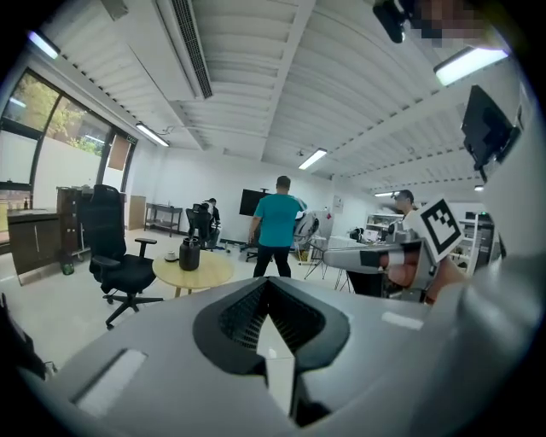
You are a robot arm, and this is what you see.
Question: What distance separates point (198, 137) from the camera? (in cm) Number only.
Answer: 296.0

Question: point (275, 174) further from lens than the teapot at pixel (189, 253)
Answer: yes

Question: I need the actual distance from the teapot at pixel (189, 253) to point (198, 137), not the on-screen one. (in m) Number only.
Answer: 3.628

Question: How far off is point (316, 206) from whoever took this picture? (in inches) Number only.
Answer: 167.9

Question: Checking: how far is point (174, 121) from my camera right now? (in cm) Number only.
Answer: 221.9

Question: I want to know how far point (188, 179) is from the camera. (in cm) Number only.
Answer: 351.9

